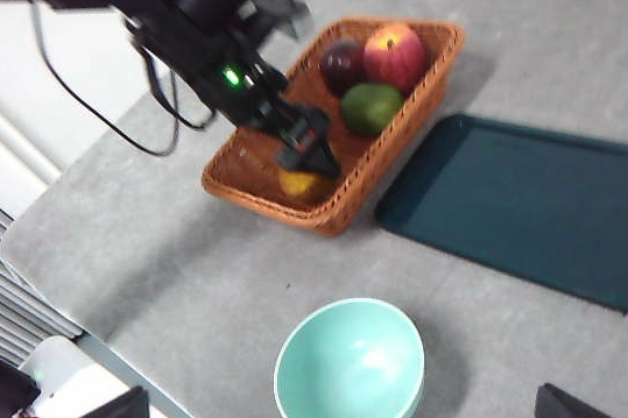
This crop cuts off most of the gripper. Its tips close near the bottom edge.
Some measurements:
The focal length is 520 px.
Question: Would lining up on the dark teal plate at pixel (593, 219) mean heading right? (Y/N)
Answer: Y

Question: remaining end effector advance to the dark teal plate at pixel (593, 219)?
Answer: approximately 13.2 in

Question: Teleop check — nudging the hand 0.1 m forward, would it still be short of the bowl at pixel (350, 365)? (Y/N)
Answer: Y

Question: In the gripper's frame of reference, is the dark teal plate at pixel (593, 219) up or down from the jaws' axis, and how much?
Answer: 1.9 in down

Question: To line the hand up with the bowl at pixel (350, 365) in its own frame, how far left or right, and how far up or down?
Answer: 0.2 in right, 6.4 in down

